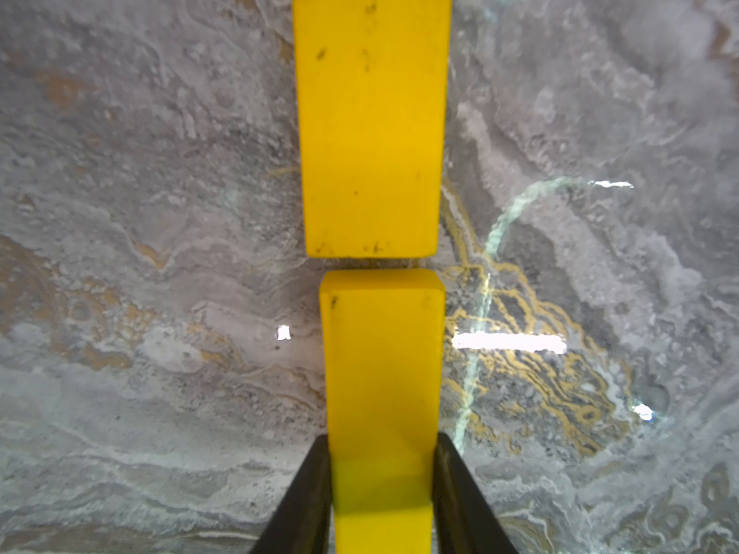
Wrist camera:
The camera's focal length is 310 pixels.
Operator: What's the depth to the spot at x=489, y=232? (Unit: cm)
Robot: 8.3 centimetres
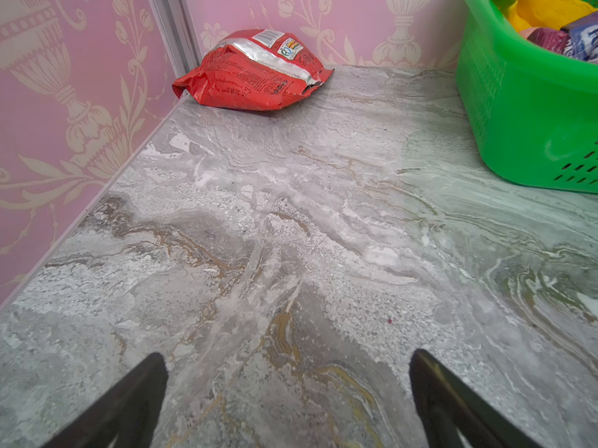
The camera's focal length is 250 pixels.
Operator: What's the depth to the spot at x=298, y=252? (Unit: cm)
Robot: 18.6 centimetres
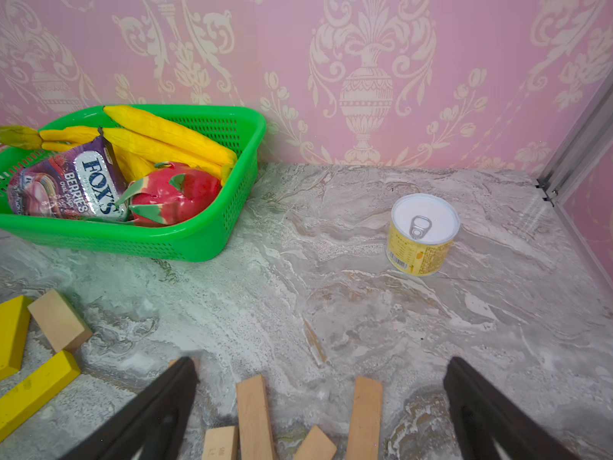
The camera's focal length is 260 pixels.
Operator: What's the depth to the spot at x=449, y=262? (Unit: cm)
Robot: 32.2 centimetres
